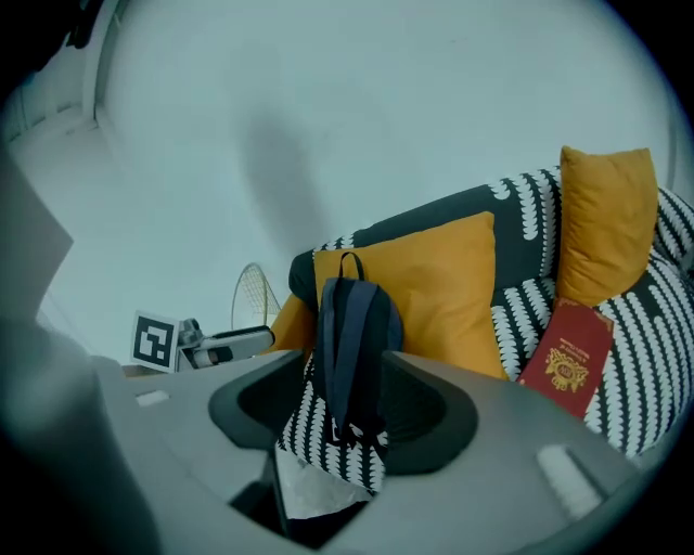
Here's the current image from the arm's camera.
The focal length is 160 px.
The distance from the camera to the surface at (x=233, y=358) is 200 mm.
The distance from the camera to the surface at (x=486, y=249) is 310 mm.
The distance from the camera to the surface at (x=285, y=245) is 688 mm.
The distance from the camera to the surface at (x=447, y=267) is 334 mm.
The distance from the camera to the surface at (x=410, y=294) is 370 mm.
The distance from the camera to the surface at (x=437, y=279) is 341 mm.
